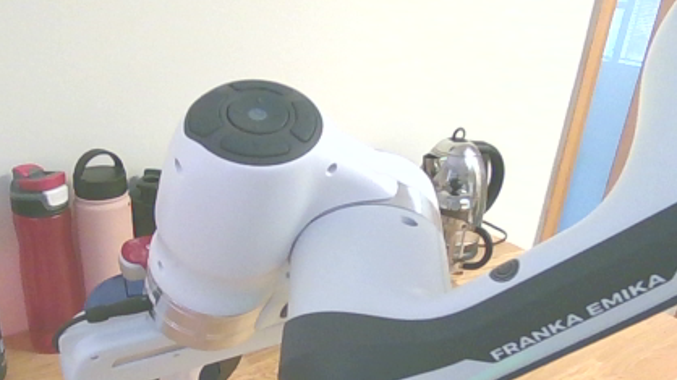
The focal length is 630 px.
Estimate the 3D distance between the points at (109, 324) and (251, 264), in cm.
12.8
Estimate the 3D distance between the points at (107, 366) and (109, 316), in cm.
4.7
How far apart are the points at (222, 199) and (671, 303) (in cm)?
21.7
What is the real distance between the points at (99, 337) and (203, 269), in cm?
11.0
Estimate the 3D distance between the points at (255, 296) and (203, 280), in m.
0.041
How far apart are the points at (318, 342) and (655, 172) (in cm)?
16.8
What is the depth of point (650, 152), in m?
0.272
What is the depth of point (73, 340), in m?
0.423
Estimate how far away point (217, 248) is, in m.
0.343
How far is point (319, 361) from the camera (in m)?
0.310
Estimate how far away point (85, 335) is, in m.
0.420
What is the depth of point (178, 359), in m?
0.479
